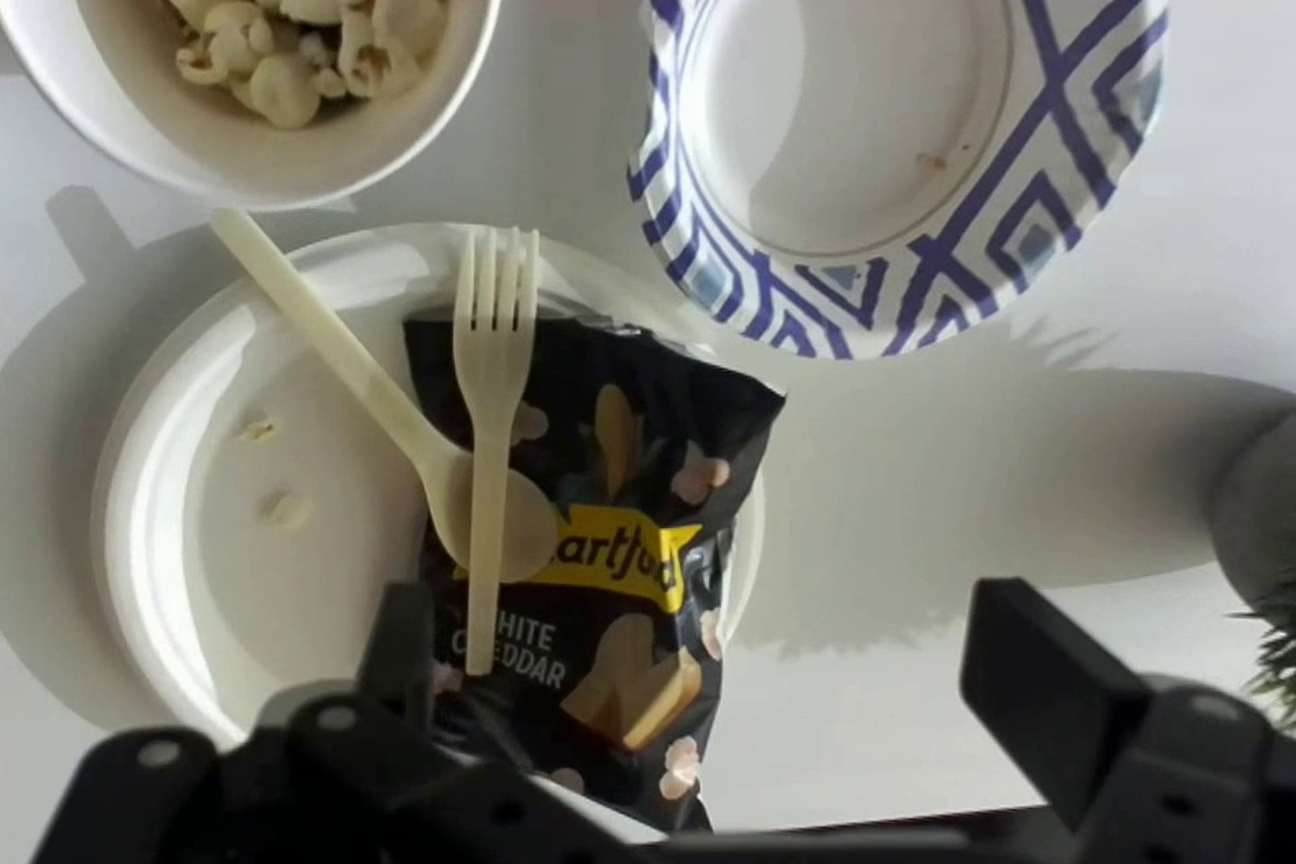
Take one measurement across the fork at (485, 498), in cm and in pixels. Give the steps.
Physical size ≈ 14.6 cm
Edges: (477, 675), (498, 234)
Size in pixels = √((498 − 477)² + (675 − 234)²) = 441 px
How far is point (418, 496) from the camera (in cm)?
34.9
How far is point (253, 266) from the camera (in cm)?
28.5
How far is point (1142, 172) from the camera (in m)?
0.326
